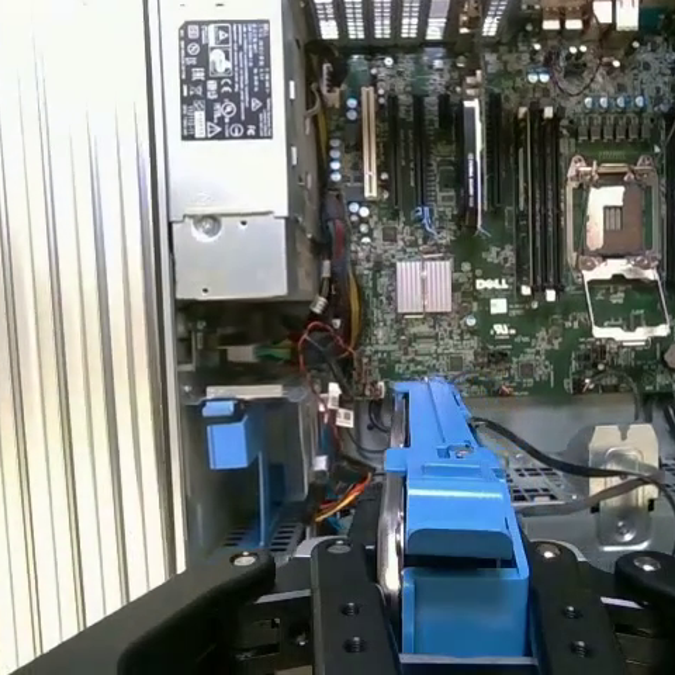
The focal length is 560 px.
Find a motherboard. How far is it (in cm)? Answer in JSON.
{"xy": [525, 182], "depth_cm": 45.0}
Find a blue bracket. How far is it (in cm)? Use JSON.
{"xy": [466, 558], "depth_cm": 10.0}
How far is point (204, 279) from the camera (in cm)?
31.2
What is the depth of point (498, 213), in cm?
45.5
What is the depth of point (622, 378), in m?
0.468
